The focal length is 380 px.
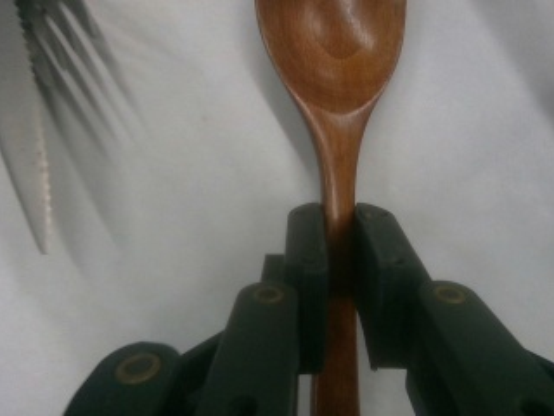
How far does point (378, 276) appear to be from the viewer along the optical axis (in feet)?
0.226

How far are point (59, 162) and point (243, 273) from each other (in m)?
0.066

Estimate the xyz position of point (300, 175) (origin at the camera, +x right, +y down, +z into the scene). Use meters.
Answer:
(0.007, -0.010, 0.116)

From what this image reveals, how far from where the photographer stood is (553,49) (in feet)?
0.355

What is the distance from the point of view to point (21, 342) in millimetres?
126

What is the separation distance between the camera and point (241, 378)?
50mm

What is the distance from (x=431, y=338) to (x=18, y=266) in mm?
125

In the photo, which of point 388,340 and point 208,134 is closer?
point 388,340

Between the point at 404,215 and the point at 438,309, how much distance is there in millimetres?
57

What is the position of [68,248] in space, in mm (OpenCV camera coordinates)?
(-65, 13, 123)

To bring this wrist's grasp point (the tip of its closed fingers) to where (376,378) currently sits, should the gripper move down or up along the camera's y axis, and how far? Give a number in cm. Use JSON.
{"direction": "down", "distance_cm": 4.3}

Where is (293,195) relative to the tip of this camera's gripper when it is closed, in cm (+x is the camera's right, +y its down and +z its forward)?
(-1.2, -1.1, 0.5)

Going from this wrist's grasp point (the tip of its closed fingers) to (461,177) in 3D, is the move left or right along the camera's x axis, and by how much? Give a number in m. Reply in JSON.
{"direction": "right", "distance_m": 0.040}

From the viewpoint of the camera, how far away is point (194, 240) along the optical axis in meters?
0.120

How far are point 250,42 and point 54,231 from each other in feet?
0.277

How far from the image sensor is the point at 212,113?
11.7 cm

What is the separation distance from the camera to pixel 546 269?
0.112 m

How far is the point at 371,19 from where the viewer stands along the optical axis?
0.278 ft

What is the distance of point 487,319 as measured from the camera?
0.190ft

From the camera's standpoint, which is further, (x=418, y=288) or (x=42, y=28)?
(x=42, y=28)

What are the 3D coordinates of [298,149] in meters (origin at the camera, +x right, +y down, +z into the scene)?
(0.007, -0.018, 0.116)

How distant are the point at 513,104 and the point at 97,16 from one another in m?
0.130

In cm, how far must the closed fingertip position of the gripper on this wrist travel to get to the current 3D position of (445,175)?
3.9

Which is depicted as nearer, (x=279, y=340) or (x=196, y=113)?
(x=279, y=340)

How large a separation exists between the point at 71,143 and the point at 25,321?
0.059 meters
